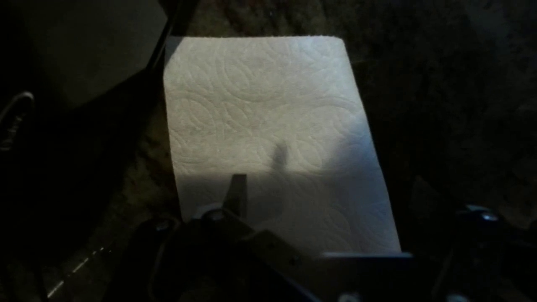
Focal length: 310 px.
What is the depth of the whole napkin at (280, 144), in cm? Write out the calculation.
True span ≈ 15.4 cm
Edge pixels: (170, 145), (372, 144)
Apparent span = √((372 − 170)² + (145 − 144)²) = 202 px
Depth = focal length × true span ÷ apparent span = 310 × 15.4 ÷ 202 = 23.6 cm
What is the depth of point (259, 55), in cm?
21.1
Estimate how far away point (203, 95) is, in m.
0.227
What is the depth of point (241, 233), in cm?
10.1
